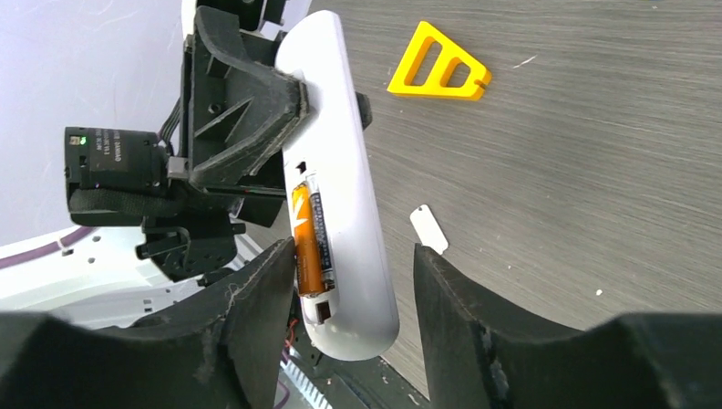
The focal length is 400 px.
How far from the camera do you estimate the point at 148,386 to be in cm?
5.2

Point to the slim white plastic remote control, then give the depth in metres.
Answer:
(346,196), 0.140 metres

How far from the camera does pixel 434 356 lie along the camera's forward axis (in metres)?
0.102

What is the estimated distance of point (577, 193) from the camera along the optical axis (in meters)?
0.361

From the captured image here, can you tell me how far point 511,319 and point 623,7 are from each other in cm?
40.6

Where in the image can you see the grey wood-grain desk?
[565,214]

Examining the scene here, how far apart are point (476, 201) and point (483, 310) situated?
1.178ft

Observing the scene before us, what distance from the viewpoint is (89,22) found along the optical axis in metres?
0.550

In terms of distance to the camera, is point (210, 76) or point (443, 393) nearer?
point (443, 393)

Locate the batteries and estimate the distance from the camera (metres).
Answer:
(308, 242), 0.146 metres

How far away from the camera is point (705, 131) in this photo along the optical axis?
30.7 centimetres

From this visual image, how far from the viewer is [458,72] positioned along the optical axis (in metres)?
0.465

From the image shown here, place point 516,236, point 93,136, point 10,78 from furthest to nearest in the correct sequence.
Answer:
point 10,78, point 516,236, point 93,136

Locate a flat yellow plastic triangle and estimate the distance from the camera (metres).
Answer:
[423,34], 0.489 metres

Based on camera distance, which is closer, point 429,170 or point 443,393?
point 443,393

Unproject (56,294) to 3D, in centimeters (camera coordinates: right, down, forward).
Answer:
(-25.3, 7.4, 32.3)

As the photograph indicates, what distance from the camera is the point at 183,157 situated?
20.5cm

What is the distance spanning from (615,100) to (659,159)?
0.065m

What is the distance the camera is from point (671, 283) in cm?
30.7

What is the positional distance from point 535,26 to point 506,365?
1.460 ft

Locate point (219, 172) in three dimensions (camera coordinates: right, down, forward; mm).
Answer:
(-67, -15, 185)
